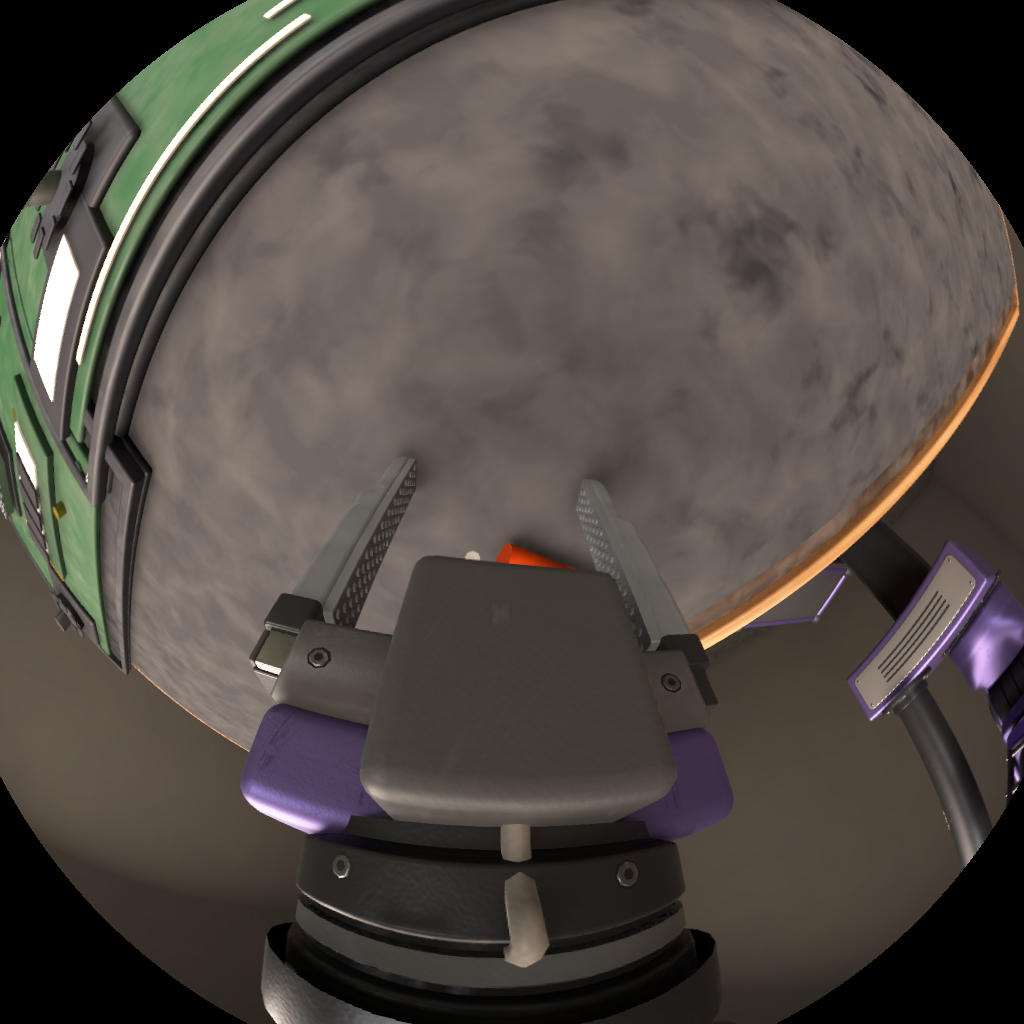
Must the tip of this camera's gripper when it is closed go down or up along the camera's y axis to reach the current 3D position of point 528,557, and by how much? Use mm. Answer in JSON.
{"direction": "down", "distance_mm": 37}

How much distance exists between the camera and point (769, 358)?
0.133 m

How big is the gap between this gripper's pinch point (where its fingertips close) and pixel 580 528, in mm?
51

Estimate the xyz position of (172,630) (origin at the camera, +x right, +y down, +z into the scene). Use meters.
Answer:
(-0.396, 0.138, 0.249)

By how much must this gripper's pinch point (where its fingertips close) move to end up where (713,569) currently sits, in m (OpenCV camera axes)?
(0.140, 0.052, 0.034)

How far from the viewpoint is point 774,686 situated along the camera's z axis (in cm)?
118.1

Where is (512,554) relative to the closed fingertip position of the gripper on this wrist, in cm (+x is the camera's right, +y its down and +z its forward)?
(0.7, 3.5, 0.3)

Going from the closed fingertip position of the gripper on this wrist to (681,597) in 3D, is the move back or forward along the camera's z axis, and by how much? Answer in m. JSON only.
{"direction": "forward", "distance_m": 0.045}

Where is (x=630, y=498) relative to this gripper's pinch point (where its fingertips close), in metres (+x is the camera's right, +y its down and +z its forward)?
(0.068, 0.007, 0.006)

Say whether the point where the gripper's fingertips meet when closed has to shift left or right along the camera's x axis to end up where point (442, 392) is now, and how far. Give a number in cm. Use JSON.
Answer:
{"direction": "left", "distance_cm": 2.4}

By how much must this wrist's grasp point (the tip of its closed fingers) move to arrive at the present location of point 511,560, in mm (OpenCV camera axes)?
(6, 38, 2)

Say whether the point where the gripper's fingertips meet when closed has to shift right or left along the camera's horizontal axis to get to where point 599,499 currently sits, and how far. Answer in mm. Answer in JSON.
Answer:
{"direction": "right", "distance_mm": 45}

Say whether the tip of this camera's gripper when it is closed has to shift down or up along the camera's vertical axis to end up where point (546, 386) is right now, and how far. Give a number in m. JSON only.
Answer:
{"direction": "up", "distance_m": 0.041}

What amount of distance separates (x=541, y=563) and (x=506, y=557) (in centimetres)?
1.8

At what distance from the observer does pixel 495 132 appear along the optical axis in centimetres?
8.2

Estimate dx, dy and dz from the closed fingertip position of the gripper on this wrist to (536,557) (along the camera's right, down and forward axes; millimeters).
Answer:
(19, 37, 10)

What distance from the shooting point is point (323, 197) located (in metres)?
0.092

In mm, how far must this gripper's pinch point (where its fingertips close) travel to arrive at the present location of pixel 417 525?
50
